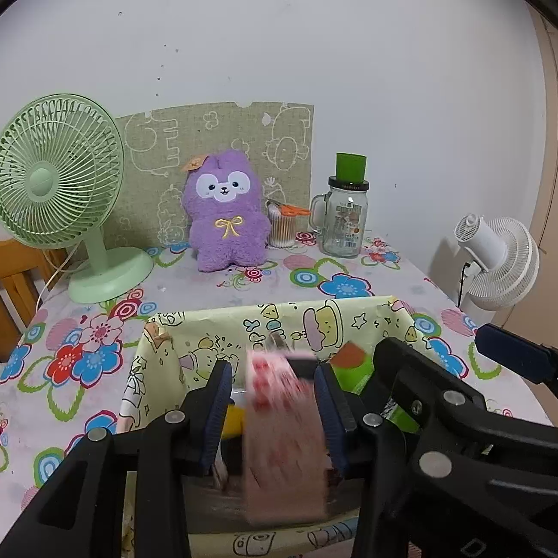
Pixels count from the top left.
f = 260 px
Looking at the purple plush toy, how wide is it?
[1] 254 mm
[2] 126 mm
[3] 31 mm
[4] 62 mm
2
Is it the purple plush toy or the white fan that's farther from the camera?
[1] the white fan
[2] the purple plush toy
1
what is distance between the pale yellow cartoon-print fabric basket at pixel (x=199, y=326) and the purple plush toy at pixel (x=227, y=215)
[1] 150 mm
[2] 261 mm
2
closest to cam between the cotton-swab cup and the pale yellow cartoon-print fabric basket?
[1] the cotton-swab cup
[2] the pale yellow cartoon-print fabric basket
2
